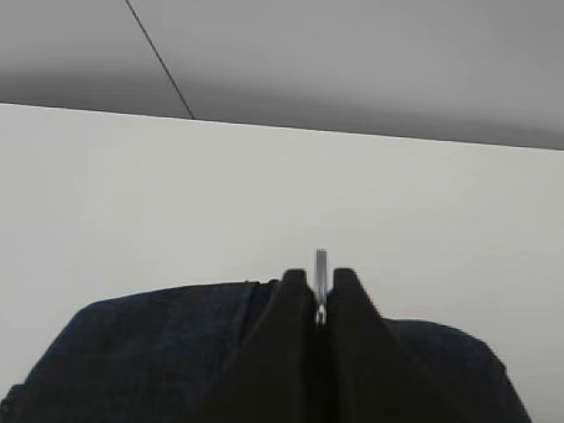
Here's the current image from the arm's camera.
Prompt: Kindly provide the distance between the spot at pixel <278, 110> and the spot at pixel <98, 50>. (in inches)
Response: 7.1 inches

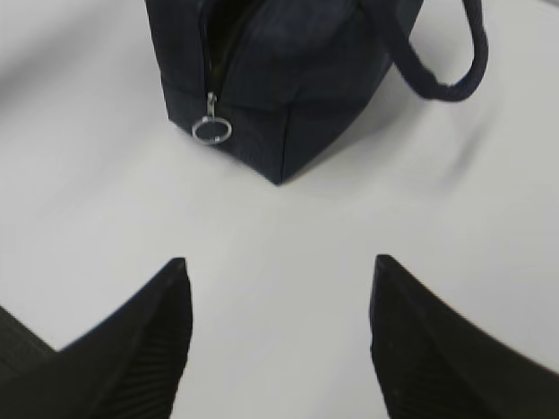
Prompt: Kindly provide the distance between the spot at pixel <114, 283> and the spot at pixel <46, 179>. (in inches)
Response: 4.7 inches

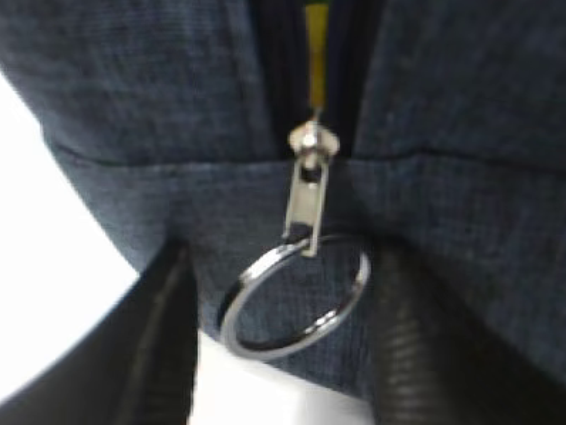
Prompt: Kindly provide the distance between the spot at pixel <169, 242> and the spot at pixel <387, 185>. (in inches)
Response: 1.6 inches

